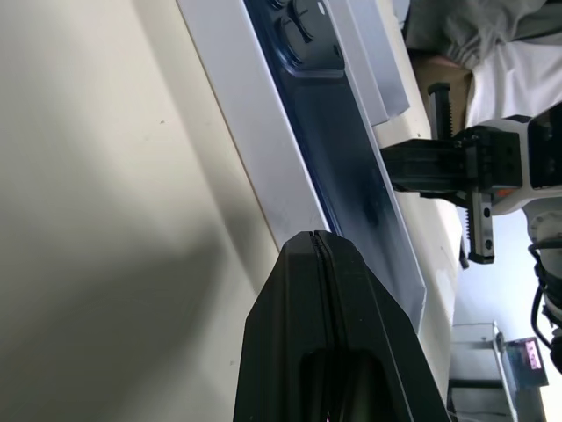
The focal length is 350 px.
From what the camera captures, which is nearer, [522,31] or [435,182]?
[435,182]

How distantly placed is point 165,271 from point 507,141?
0.210 m

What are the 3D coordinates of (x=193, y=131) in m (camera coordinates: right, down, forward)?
(-0.027, -0.025, 0.105)

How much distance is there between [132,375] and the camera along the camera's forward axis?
0.248ft

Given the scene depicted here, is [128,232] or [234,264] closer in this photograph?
[128,232]

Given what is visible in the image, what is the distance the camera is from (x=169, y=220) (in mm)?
89

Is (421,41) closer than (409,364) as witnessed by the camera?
No

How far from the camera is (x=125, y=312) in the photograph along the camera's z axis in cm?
7.7

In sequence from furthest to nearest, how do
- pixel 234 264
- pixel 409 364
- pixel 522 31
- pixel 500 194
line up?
pixel 522 31, pixel 500 194, pixel 234 264, pixel 409 364

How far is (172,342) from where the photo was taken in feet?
0.276

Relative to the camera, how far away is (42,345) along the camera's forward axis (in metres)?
0.065

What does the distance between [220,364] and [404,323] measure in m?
0.052

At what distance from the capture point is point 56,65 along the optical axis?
7.7cm

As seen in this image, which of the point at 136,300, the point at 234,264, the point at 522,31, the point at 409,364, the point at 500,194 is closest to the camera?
the point at 409,364

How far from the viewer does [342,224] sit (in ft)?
0.414

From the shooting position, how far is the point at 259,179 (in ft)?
0.390

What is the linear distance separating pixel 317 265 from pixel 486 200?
18.1 centimetres

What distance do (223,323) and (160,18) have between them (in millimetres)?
96

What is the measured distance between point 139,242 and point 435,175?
19.0 cm

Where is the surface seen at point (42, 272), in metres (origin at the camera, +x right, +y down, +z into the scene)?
(-0.047, 0.012, 0.067)

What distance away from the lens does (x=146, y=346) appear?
3.12 inches

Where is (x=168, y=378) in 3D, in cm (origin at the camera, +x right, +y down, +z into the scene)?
(-2.7, 3.9, 8.2)

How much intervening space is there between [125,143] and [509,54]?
3.318 ft
